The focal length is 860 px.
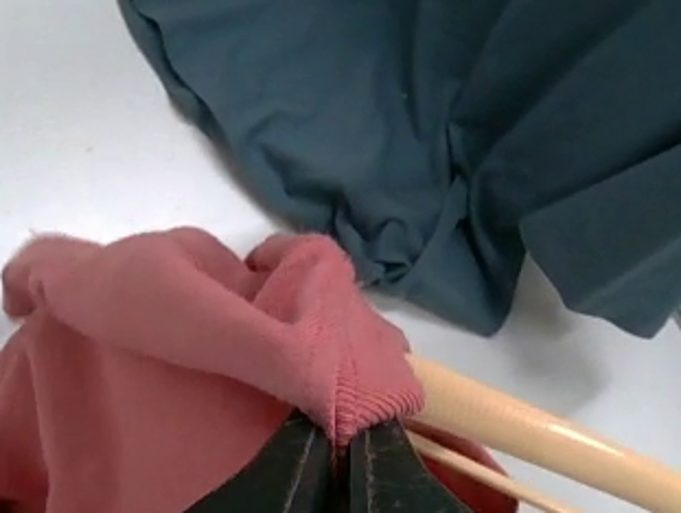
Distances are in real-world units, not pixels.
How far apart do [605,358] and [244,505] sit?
0.712 meters

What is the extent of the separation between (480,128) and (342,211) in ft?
0.473

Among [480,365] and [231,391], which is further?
[480,365]

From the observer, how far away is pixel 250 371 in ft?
0.473

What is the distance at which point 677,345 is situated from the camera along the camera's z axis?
80.1 centimetres

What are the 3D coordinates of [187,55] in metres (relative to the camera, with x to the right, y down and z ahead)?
(-0.121, -0.157, 0.696)

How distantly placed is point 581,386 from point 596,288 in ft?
0.461

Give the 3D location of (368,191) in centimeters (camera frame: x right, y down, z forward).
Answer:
(2.3, -4.9, 67.5)

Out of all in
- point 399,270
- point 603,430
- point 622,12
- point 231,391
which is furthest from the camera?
point 603,430

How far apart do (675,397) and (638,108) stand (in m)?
0.308

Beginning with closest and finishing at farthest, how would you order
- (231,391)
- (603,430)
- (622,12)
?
(231,391) < (622,12) < (603,430)

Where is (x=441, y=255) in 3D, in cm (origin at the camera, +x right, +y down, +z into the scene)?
(8.1, 0.0, 69.0)

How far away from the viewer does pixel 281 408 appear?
0.495 feet

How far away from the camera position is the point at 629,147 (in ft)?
1.986

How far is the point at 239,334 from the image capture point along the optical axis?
0.148 metres

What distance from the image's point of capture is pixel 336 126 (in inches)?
28.56

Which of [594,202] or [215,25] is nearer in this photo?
[594,202]

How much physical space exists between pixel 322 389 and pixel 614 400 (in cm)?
67.1

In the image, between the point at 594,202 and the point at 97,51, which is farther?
the point at 97,51

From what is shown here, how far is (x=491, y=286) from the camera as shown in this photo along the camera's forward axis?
2.373ft

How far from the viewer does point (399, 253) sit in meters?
0.668

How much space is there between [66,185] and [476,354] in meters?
0.343

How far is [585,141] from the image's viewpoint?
25.06 inches
